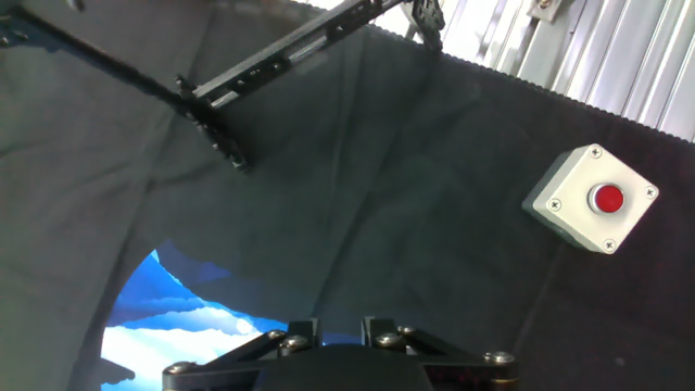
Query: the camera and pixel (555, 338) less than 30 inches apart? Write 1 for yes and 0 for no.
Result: 1
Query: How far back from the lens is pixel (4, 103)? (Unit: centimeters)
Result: Approximately 56.9 centimeters
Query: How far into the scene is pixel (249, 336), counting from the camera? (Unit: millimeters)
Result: Approximately 545 millimeters
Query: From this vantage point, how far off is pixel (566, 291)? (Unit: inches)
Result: Approximately 20.7 inches
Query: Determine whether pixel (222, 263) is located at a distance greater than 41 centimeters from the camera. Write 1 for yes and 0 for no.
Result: 1
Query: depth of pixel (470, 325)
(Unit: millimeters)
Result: Approximately 532 millimeters
